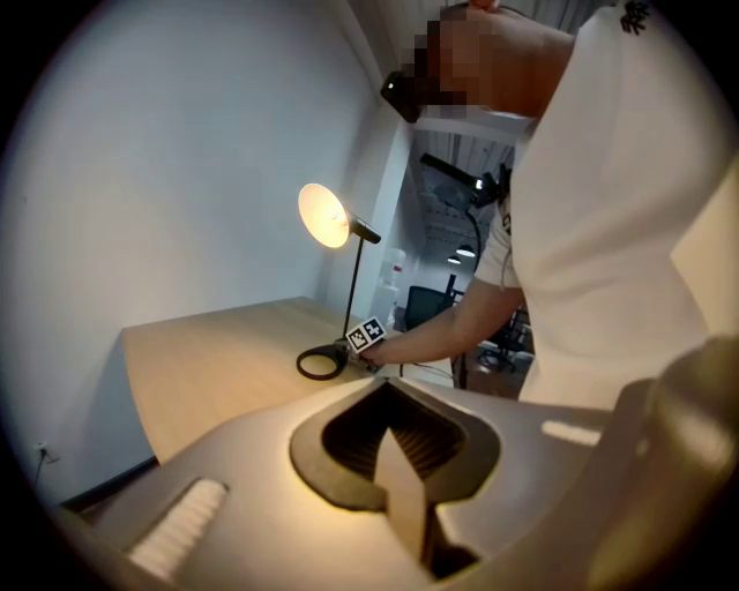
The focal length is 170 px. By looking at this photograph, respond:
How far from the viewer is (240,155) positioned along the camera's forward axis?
472 millimetres

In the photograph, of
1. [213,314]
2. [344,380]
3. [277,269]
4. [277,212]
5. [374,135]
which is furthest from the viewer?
[374,135]

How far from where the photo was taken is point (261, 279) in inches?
31.48

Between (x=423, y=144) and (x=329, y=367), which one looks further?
(x=423, y=144)

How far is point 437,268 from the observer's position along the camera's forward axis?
401.6 centimetres

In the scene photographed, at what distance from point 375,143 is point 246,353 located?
159.6 cm

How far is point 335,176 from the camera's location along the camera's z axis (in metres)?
1.025

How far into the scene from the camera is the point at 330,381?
0.457 metres

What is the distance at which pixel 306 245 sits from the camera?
1.027 meters

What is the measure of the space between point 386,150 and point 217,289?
142.7 centimetres

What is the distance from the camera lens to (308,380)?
435 mm

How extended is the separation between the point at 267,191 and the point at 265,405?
830 mm

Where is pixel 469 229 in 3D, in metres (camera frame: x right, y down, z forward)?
(2.255, -1.521, 3.617)

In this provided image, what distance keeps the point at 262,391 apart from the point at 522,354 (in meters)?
4.213

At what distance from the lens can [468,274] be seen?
12.426ft

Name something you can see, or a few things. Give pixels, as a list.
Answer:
- shade (325, 216)

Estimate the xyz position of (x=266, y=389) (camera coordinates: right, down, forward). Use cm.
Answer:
(-25.6, 23.0, 35.3)

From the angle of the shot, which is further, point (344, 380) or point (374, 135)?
point (374, 135)
